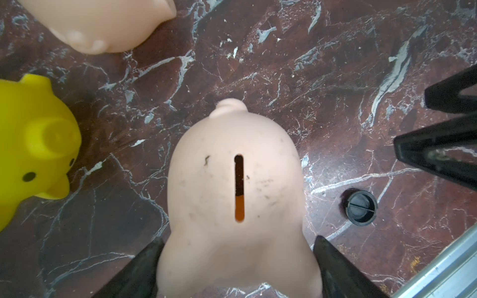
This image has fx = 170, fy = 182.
- Tell me the horizontal and vertical moves to align the end effector with the yellow piggy bank at (40, 137). (Unit: meters)
- 0.144 m to the left, then 0.040 m up
- I want to know how far the yellow piggy bank at (40, 137) is from the camera. (Unit: meters)
- Approx. 0.122 m
- What's the left-right separation from the fingertips to the pale pink piggy bank at (100, 26)? (Unit: meters)
- 0.104 m to the left
- tcp to the pale pink piggy bank at (100, 26) along the approach axis, how far
(Unit: meters)
- Approx. 0.090 m
